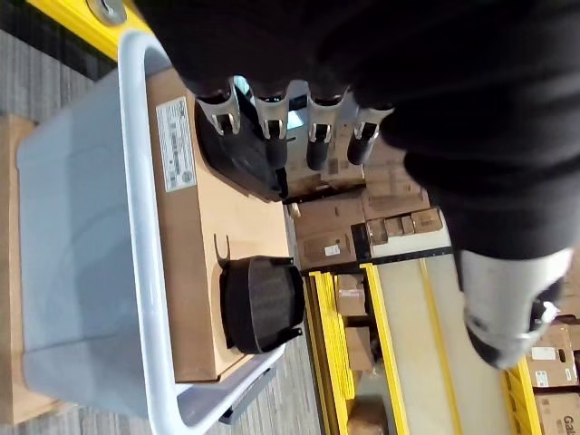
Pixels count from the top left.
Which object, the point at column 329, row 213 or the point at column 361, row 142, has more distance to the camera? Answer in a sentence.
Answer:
The point at column 329, row 213 is deeper.
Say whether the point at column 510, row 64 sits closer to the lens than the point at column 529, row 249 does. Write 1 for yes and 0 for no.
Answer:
1
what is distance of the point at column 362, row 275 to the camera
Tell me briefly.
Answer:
1.753 m.
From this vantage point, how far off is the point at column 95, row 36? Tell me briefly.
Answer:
About 0.535 m from the camera.
